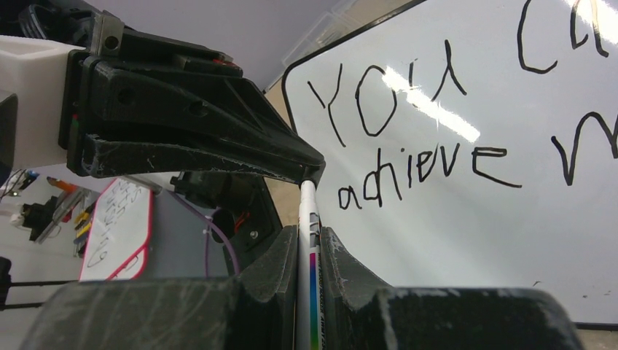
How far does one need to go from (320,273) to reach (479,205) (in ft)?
0.699

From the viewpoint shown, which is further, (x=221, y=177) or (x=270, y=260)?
(x=221, y=177)

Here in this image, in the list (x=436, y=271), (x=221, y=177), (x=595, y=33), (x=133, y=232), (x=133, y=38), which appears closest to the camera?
(x=133, y=38)

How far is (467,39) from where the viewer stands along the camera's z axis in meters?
0.259

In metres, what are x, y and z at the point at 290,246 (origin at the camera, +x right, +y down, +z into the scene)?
(-0.008, 0.023, 0.110)

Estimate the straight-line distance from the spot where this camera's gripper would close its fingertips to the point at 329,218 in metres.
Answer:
0.213

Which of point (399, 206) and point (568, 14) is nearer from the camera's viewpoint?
point (568, 14)

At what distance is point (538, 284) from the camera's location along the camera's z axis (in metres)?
0.260

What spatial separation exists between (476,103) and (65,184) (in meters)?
1.648

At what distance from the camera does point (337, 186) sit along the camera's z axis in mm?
347

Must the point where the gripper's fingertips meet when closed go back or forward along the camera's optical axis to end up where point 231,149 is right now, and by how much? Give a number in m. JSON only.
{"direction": "forward", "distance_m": 0.033}

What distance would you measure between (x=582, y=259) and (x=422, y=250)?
122 millimetres

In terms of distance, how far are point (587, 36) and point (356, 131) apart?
0.621 ft

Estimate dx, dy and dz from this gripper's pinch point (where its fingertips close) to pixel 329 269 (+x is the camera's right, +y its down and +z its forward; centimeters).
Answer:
(0.6, 0.0, -5.7)

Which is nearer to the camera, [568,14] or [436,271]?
[568,14]

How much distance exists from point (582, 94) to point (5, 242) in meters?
2.870

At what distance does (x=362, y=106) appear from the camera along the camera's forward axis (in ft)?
1.042

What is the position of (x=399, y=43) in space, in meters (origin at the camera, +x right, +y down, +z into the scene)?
(0.078, -0.124, 0.288)

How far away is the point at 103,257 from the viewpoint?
2.761 ft

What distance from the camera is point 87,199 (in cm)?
130.3

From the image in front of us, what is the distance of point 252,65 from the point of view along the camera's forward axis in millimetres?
709

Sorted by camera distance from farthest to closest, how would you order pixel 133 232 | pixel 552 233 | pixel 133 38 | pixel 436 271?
pixel 133 232 → pixel 436 271 → pixel 552 233 → pixel 133 38

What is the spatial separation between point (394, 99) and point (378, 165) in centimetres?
6.5

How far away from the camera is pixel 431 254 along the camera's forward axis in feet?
0.996

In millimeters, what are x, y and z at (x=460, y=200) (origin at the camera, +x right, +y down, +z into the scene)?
(131, 19, 282)

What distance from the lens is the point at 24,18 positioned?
0.162 m

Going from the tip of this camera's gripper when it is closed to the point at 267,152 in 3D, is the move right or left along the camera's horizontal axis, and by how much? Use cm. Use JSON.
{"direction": "left", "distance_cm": 2.6}
